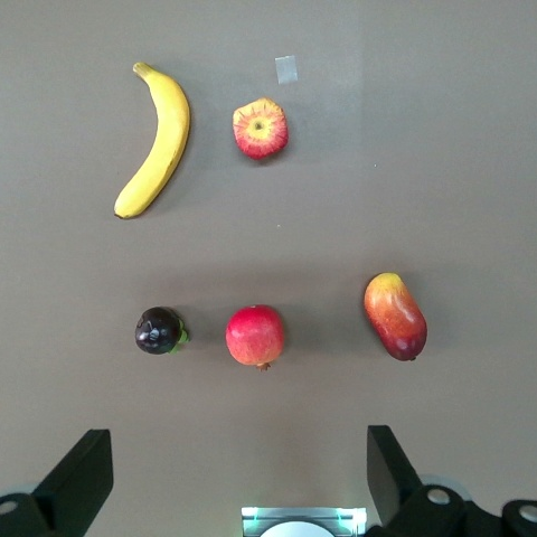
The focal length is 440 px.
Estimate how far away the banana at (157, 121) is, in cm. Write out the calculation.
Actual span ≈ 16.3 cm
Endpoints: (146, 208), (164, 74)
Span in the image = √((164 - 146)² + (208 - 74)²) = 135 px
Depth = focal length × actual span / span in the image = 440 × 16.3 / 135 = 53.1 cm
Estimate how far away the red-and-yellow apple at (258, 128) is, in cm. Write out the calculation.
Actual span ≈ 6.2 cm
Endpoints: (235, 138), (285, 118)
Span in the image = √((285 - 235)² + (138 - 118)²) = 54 px
Depth = focal length × actual span / span in the image = 440 × 6.2 / 54 = 50.5 cm
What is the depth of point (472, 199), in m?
0.551
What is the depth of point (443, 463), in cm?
64.9
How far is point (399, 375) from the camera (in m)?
0.616
